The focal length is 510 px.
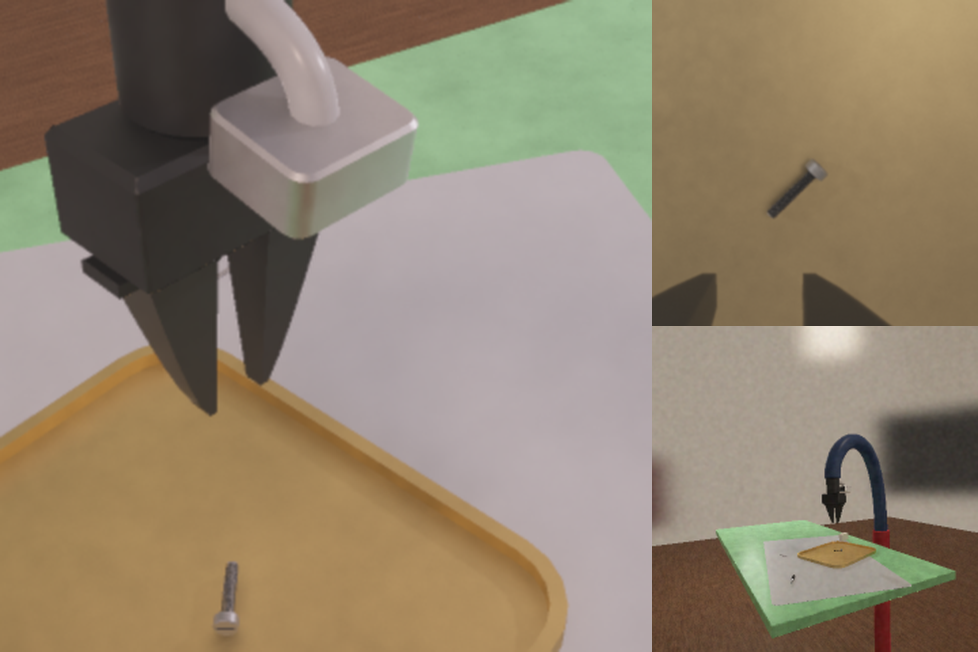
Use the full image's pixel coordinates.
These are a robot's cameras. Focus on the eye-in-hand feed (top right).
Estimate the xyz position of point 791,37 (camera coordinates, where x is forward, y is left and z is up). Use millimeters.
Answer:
(241, 11, 60)

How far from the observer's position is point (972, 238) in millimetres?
268

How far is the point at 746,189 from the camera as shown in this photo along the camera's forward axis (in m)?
0.25

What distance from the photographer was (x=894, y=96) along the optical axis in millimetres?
251

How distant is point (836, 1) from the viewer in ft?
0.79

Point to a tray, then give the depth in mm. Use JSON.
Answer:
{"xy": [839, 81], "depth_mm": 247}

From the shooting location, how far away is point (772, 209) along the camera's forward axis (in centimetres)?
24.9

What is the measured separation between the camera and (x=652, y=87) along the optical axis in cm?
24.0

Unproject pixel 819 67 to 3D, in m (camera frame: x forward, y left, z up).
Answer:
(0.245, -0.002, 0.046)

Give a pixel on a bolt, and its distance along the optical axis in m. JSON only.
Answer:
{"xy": [797, 187], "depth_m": 0.248}

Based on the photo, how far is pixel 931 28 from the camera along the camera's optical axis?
24.6 cm

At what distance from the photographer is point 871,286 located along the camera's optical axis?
0.882 ft
